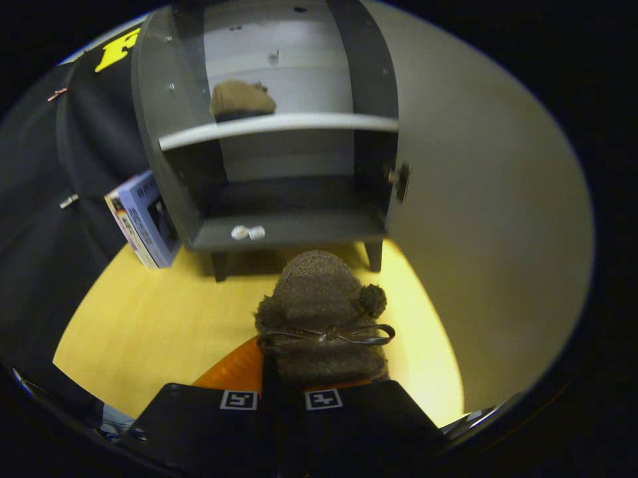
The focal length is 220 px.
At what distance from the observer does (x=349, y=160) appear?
1.857 ft

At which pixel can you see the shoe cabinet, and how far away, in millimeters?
(276,229), 365 millimeters

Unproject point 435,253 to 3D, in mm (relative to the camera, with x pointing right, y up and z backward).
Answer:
(140, -17, -233)

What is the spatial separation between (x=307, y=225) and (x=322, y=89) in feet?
1.301

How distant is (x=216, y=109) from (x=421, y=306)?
509mm

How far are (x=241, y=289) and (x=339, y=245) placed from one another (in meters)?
0.250

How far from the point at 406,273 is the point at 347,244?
0.161 metres

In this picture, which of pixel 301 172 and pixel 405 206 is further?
pixel 301 172

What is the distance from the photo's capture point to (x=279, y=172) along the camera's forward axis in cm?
57.6

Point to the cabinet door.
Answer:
(482, 219)

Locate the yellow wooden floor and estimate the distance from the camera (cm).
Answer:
[151, 325], 30.2 cm

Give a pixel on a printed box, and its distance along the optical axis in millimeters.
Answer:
(143, 219), 353 millimeters

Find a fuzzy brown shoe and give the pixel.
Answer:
(320,312)

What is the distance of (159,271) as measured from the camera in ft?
1.417

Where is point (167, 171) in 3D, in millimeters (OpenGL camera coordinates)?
(-214, 118, -248)

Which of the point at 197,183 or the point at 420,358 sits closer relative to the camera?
the point at 420,358

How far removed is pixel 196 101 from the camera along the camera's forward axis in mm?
311

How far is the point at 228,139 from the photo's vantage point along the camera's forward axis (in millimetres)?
483

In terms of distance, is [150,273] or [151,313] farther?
[150,273]

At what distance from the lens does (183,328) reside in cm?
31.2

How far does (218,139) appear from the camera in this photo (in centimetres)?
47.1

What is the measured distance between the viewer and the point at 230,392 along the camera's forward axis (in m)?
0.056
